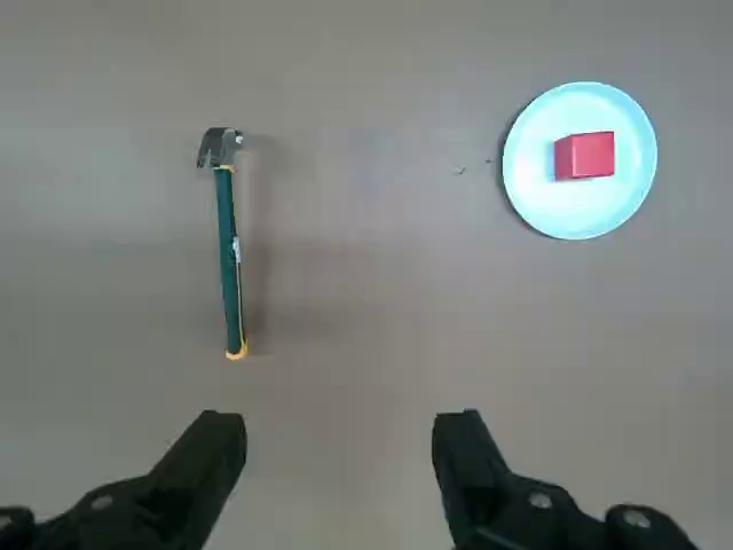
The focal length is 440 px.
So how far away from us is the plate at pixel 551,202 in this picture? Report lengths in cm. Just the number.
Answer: 54.5
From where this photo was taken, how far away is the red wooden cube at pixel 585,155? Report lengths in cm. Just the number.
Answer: 49.2
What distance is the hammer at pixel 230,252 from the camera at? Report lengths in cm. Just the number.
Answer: 52.6
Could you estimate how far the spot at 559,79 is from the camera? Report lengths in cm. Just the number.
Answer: 52.7
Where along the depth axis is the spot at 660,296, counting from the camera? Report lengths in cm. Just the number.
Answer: 56.9
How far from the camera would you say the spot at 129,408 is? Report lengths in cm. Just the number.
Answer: 60.2
